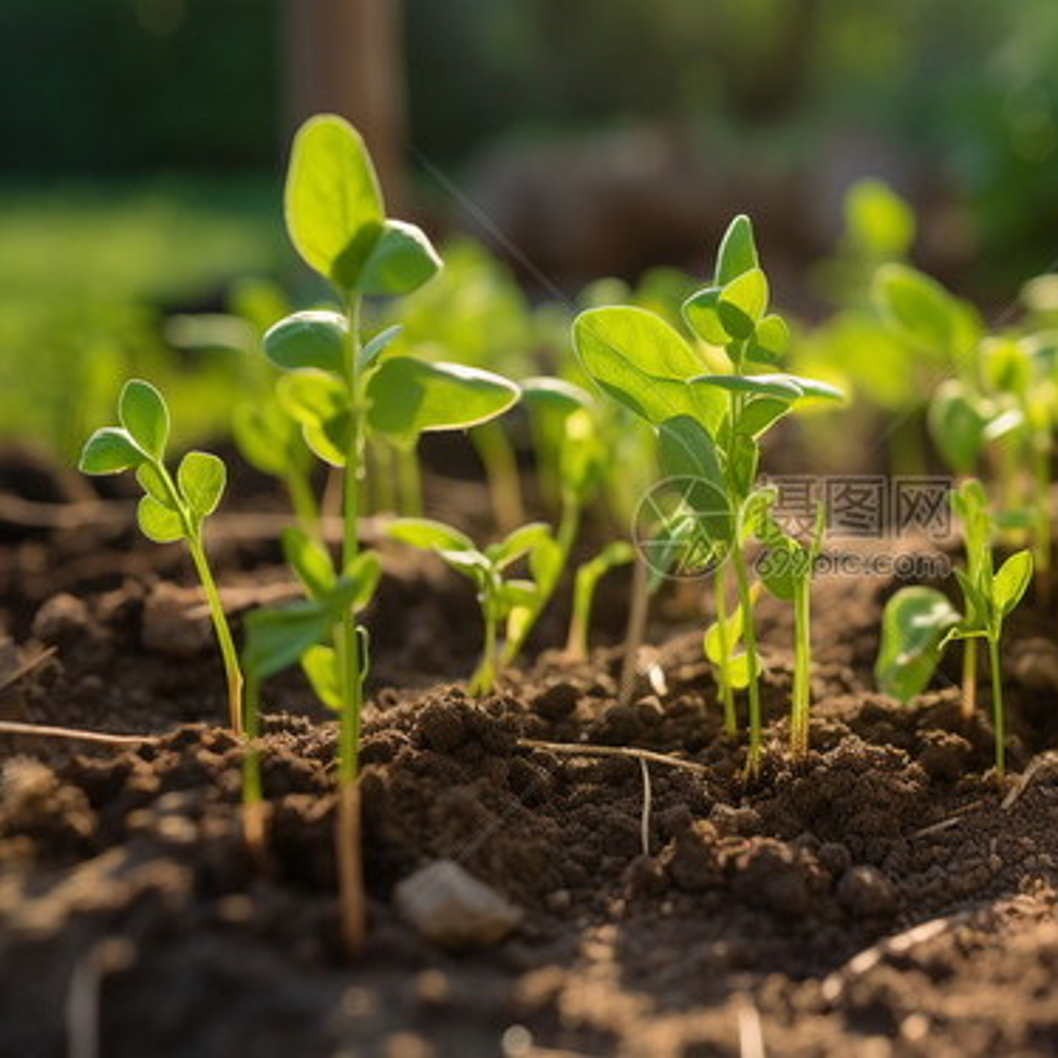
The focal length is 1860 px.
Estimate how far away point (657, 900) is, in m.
0.293
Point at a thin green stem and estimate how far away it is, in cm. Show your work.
Position in the image: (751, 657)
Edge pixels: (736, 536), (753, 779)
Span in the image = sqrt((753 - 736)^2 + (779 - 536)^2) = 244 px
True span: about 4.0 cm
Depth = focal length * true span / span in the image = 1860 * 4.0 / 244 = 30.5 cm
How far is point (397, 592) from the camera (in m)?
0.404
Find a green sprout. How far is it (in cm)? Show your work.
Position in the image: (357, 411)
Edge pixels: (352, 128), (352, 954)
Span in the image = 954 - 128 = 826 px
True span: about 12.4 cm
Depth = focal length * true span / span in the image = 1860 * 12.4 / 826 = 27.9 cm
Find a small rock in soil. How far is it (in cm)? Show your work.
Position in the image: (454, 906)
Edge pixels: (397, 886), (516, 926)
Span in the image = sqrt((516 - 397)^2 + (926 - 886)^2) = 126 px
True span: about 1.8 cm
Depth = focal length * true span / span in the image = 1860 * 1.8 / 126 = 26.6 cm
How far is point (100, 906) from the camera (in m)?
0.255
